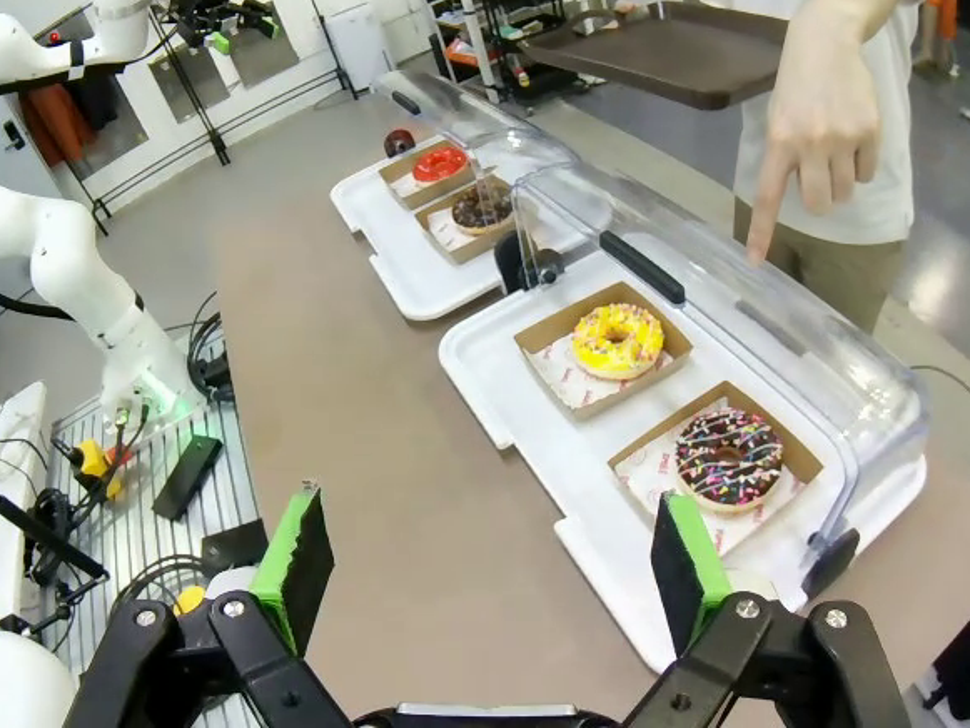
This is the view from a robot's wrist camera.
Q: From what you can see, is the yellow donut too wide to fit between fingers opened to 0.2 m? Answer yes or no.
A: No
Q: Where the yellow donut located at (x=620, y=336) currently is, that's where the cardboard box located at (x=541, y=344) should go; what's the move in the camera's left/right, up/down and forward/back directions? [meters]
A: Right by 0.078 m, up by 0.009 m, back by 0.038 m
